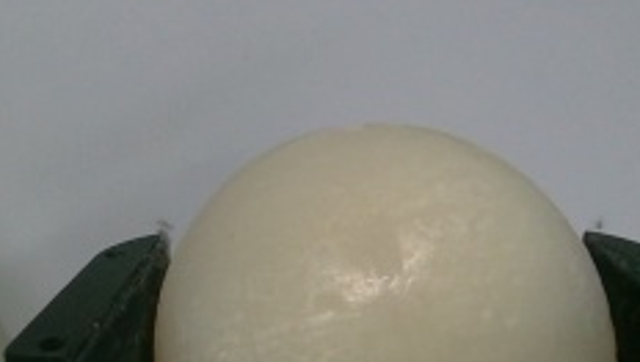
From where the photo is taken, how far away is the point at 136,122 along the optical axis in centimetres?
22.0

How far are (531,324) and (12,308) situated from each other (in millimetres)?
159

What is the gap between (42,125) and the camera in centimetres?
21.6

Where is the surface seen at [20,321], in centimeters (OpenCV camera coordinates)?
(-9.0, 4.2, 17.4)

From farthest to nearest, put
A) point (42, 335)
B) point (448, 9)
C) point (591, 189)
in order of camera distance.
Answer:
point (448, 9), point (591, 189), point (42, 335)

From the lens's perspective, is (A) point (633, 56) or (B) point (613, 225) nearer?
(B) point (613, 225)

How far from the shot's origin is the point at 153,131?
219 millimetres

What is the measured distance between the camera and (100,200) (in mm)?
200

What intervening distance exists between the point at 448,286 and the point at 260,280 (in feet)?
0.078

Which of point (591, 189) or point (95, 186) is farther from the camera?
point (591, 189)

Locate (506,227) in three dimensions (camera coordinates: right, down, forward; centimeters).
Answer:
(2.5, 0.6, 7.9)

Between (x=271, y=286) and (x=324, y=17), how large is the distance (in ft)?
0.666

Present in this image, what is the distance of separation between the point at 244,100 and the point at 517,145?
4.15 inches

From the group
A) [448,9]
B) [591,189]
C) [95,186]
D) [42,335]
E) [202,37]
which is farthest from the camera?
[448,9]

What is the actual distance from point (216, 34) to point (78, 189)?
0.088m

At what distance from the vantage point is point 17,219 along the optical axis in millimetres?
193

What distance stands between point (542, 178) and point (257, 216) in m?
0.169

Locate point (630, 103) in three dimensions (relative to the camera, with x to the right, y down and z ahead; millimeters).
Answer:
(127, -31, 251)

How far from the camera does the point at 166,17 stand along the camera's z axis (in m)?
0.253

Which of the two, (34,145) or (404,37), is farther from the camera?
(404,37)

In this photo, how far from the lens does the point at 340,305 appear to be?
0.073m

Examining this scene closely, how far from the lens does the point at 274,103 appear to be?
0.231 m

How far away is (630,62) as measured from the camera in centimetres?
26.5
